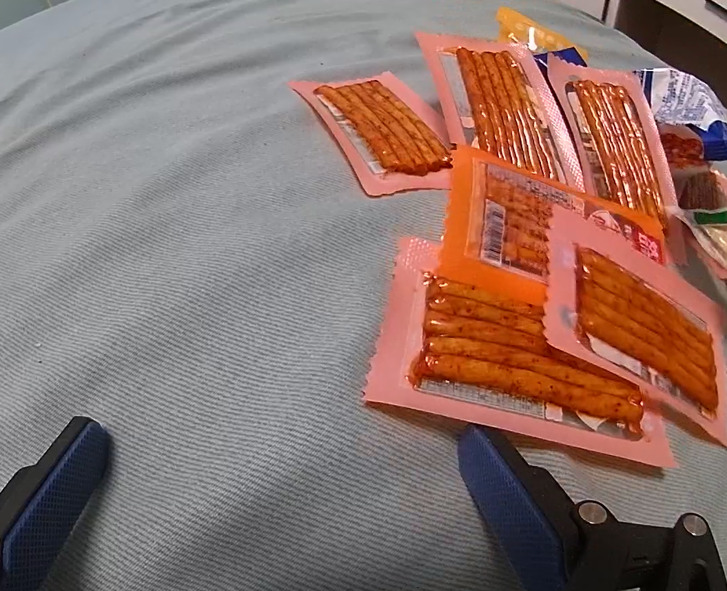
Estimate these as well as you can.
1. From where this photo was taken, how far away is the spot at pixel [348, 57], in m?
About 0.254 meters.
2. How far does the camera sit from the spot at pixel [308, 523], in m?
About 0.089 meters.
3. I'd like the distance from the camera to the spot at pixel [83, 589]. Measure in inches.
About 2.7 inches.
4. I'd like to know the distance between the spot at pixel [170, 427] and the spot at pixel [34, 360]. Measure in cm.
About 5.5 centimeters.
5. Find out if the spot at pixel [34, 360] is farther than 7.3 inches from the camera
Nope.
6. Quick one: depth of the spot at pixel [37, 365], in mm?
About 102 millimeters.
